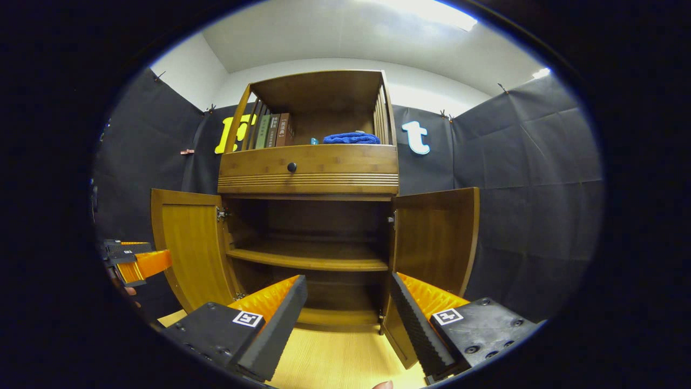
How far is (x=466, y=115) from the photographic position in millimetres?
993

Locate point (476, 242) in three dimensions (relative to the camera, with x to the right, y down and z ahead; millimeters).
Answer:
(167, 64, 172)

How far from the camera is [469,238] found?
0.582 feet

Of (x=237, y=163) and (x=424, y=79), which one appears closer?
(x=237, y=163)

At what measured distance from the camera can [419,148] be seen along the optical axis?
114.1cm

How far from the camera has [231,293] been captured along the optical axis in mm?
439

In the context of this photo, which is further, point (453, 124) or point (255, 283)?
point (453, 124)

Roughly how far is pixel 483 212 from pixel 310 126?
3.924ft

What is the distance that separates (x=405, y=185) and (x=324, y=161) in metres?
0.782

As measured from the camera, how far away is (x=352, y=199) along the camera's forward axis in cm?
46.8

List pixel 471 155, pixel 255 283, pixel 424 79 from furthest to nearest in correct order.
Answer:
1. pixel 424 79
2. pixel 471 155
3. pixel 255 283

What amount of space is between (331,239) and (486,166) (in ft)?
3.578

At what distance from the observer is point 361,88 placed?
2.171 ft

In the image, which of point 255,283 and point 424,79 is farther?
point 424,79

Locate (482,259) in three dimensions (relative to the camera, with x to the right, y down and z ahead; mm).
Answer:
(839, 428, 768)

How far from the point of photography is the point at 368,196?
0.468 metres

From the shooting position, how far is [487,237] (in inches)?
30.51

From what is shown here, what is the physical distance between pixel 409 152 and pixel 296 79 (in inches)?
35.61

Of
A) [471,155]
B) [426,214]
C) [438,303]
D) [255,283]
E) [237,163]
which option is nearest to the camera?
[438,303]

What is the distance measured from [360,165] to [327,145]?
115 millimetres

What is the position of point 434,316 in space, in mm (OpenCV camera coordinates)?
(46, 70, 61)

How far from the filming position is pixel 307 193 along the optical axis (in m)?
0.455

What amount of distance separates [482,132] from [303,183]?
4.003ft
